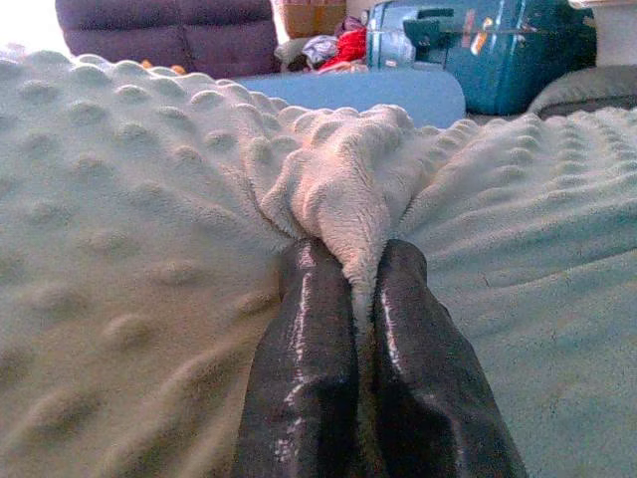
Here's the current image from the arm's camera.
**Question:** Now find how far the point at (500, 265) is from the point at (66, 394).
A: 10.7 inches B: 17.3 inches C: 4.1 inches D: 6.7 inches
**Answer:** C

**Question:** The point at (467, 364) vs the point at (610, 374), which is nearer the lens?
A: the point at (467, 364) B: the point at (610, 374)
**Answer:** A

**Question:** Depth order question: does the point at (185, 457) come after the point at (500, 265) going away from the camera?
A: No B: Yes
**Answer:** A

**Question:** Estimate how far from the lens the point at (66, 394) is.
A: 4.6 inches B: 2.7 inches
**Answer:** B

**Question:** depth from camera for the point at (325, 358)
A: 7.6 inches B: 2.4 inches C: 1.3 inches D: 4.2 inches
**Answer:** B

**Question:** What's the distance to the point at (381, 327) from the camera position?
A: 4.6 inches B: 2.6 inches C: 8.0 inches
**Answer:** B

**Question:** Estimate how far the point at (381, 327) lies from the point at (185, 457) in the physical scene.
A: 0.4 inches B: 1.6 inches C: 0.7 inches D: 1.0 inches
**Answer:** B

